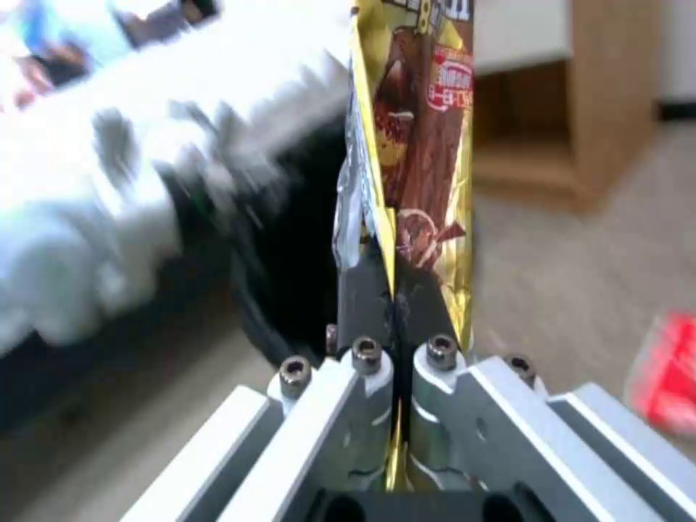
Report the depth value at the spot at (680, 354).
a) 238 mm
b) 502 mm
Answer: b
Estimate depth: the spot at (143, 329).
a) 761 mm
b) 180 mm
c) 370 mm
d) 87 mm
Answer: a
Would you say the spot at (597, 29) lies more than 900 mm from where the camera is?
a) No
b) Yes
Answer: a
